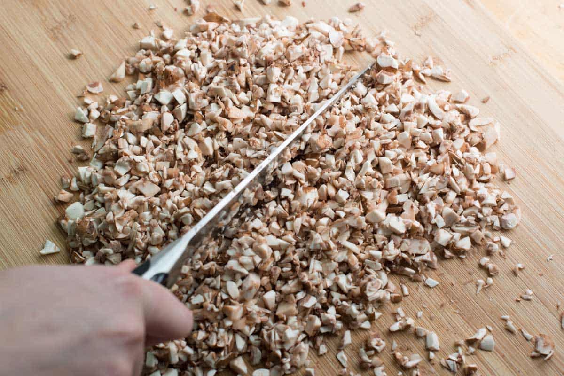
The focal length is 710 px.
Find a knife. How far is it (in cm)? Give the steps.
Pixel: (225, 207)
Endpoints: (151, 279), (372, 63)
Span in pixels = sqrt((372 - 151)^2 + (279 - 63)^2) = 309 px
Actual span ≈ 19.0 cm
Distance = focal length * actual span / span in pixels = 710 * 19.0 / 309 = 43.7 cm
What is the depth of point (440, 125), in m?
0.516
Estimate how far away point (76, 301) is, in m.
0.357
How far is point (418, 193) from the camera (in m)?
0.498
